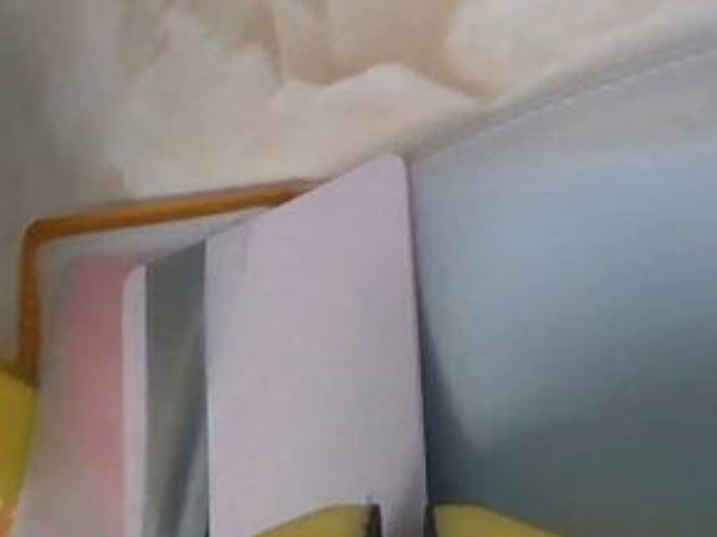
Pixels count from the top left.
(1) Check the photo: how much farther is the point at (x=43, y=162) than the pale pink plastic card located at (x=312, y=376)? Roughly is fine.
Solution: Roughly 5 cm.
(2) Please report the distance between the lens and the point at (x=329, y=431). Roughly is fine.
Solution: Roughly 11 cm.
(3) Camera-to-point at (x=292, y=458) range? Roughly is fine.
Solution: Roughly 12 cm.
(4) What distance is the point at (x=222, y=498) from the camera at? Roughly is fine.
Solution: Roughly 13 cm.
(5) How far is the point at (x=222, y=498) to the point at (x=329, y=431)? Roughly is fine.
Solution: Roughly 2 cm.
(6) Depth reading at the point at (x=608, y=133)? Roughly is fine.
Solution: Roughly 10 cm.
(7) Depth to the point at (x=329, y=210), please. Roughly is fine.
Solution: Roughly 12 cm.
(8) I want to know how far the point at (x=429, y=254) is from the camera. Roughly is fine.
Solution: Roughly 11 cm.
